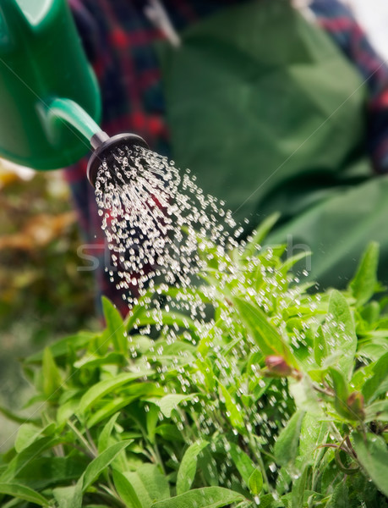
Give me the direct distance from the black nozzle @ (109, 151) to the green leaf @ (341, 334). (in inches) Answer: Around 9.8 in.
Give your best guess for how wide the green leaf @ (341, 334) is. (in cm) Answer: Around 2.5 cm.
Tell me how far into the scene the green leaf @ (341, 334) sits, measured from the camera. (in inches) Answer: Around 25.2 in.
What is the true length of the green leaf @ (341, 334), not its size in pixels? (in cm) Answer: Around 7.2 cm.
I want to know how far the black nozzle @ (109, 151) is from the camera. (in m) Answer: Around 0.682 m.
